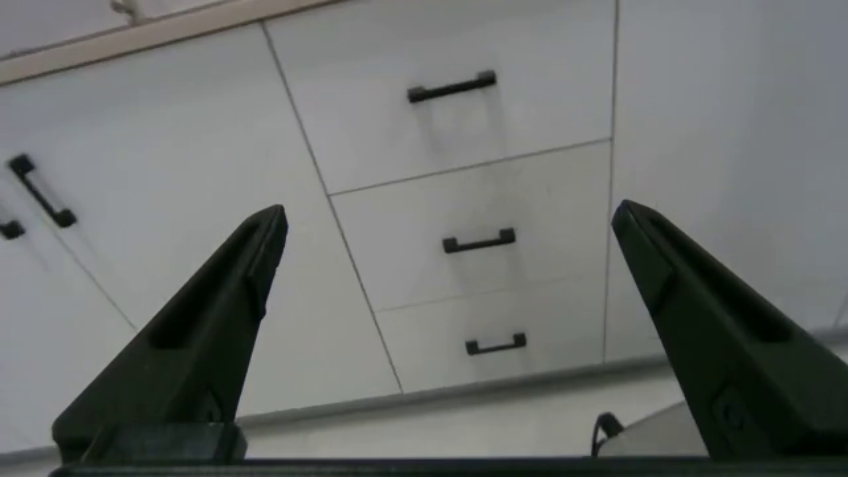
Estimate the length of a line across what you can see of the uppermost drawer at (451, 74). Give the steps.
Real size ≈ 37.1 cm
Edges: (297, 106), (612, 42)
Size in the image = √((612 − 297)² + (106 − 42)²) = 321 px
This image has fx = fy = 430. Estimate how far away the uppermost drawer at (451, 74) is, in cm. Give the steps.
Distance = focal length × real size / size in the image = 430 × 37.1 / 321 = 49.7 cm
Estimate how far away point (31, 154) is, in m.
0.555
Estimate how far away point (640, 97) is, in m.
0.519
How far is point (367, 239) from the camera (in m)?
0.626
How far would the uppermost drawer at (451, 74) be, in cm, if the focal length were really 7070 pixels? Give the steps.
Distance = focal length × real size / size in the image = 7070 × 37.1 / 321 = 817.1 cm
